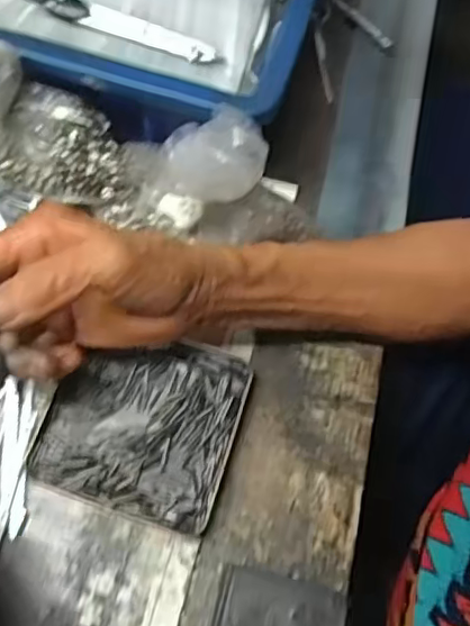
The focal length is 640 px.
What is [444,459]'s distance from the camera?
1.463 feet

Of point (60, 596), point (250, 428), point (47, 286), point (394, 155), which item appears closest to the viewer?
point (47, 286)

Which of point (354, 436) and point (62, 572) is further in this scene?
point (354, 436)

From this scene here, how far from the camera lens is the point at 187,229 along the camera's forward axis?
0.34 meters

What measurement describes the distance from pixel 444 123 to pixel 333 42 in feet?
2.77

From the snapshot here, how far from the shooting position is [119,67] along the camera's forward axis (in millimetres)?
330

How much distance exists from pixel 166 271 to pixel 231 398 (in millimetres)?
95

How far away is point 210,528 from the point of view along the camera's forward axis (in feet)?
1.05

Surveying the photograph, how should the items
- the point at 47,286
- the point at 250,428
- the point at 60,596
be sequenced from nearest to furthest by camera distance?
the point at 47,286 < the point at 60,596 < the point at 250,428

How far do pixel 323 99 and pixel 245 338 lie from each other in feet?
0.59

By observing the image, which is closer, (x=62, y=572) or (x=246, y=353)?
(x=62, y=572)

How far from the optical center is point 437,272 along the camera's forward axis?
33.2 centimetres

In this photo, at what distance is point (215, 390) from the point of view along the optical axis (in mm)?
342

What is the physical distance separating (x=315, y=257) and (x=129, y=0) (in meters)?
0.17

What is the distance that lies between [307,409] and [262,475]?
4.3 centimetres

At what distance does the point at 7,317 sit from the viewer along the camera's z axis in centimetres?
24.6

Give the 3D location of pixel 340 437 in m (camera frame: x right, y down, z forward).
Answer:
(0.055, 0.066, 0.348)

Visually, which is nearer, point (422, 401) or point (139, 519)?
point (139, 519)

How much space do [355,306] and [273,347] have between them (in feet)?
0.18

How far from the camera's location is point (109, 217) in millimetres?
365

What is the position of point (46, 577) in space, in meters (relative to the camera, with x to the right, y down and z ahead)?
(-0.092, 0.127, 0.307)

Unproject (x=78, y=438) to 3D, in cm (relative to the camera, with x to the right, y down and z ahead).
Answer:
(-8.3, 6.5, 33.1)

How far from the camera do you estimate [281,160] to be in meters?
0.41
